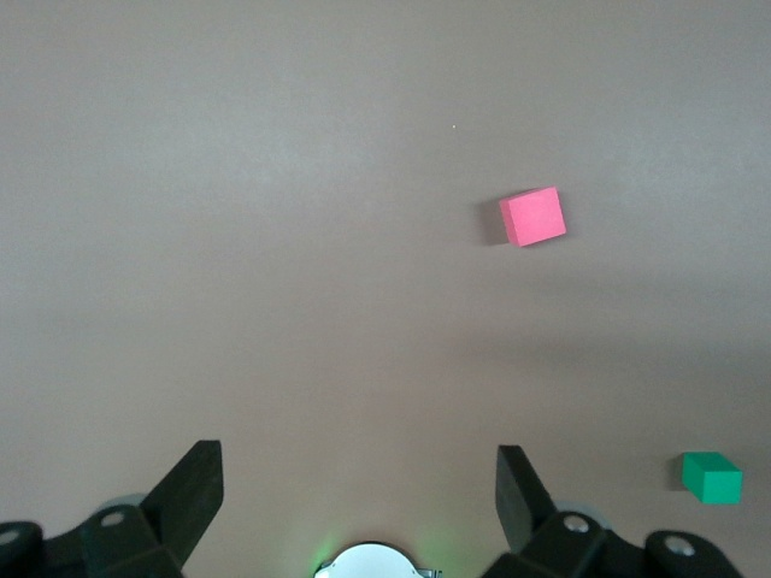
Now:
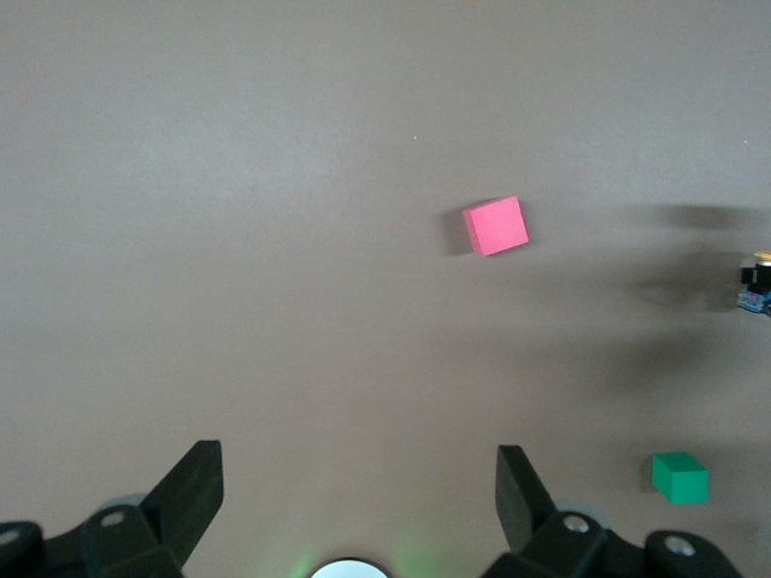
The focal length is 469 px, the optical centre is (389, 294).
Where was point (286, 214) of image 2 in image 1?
[322, 201]
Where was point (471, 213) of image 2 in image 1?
[508, 203]
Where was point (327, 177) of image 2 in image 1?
[364, 164]
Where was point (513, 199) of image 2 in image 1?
[552, 189]
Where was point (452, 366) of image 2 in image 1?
[482, 357]
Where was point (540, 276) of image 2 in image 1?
[575, 269]
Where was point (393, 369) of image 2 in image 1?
[423, 357]
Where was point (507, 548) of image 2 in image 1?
on the gripper
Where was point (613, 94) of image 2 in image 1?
[659, 85]
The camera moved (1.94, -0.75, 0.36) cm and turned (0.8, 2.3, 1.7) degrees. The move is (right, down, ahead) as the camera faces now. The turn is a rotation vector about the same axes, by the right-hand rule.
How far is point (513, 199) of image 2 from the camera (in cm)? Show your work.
Match in image 1: (552, 189)
Lens distortion: small
Corrected for the turn = (552, 189) rotated by (-0.8, -2.3, -1.7) degrees = (528, 193)
Disparity in x = 528 - 513 = 15 px
Pixels from centre = 528 - 389 = 139 px
Depth = (focal length * move right - pixels from centre * move ahead) / disparity = (469 * 1.94 - 139 * 0.36) / 15 = (909.86 - 50.04) / 15 = 859.82 / 15 = 57.3 cm
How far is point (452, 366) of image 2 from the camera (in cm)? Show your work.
Match in image 1: (482, 357)
Lens distortion: small
Corrected for the turn = (482, 357) rotated by (-0.8, -2.3, -1.7) degrees = (465, 361)
Disparity in x = 465 - 452 = 13 px
Pixels from centre = 465 - 389 = 76 px
Depth = (focal length * move right - pixels from centre * move ahead) / disparity = (469 * 1.94 - 76 * 0.36) / 13 = (909.86 - 27.36) / 13 = 882.5 / 13 = 67.9 cm
